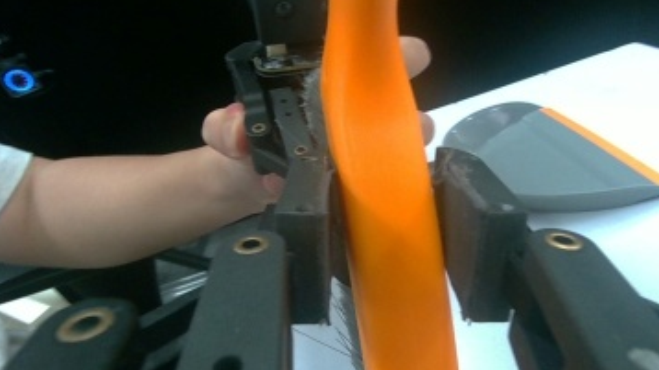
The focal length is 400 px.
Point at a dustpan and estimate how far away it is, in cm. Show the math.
Position in the image: (554, 157)
Endpoints: (458, 122), (625, 205)
Apparent span = sqrt((625 - 458)**2 + (205 - 122)**2) = 186 px
Physical span ~ 17.1 cm
Distance = focal length * physical span / apparent span = 400 * 17.1 / 186 = 36.8 cm
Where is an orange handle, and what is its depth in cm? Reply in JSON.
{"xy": [389, 194], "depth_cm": 8.8}
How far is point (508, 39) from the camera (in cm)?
101.0
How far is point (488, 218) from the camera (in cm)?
7.4
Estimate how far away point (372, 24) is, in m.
0.080
